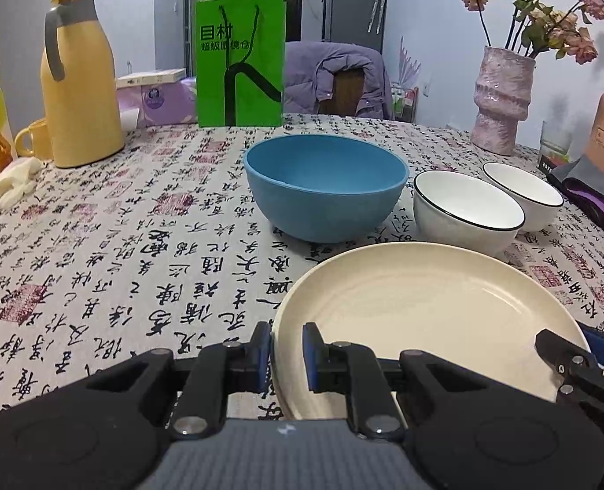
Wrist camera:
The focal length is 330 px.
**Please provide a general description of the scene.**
Tableware is arranged on a table covered with a cloth printed with dark, calligraphy-like characters, with a black gripper in the foreground. Behind the tableware are a yellow jug, a bright green bag and a vase of flowers. A purple padded jacket hangs over a chair in the background.

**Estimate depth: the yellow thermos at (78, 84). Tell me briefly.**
It's about 15.4 inches away.

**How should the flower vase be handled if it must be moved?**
Keep it upright and grip its body.

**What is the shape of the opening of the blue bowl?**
The opening of the blue bowl is round.

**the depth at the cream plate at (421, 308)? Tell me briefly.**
It's 8.5 inches away.

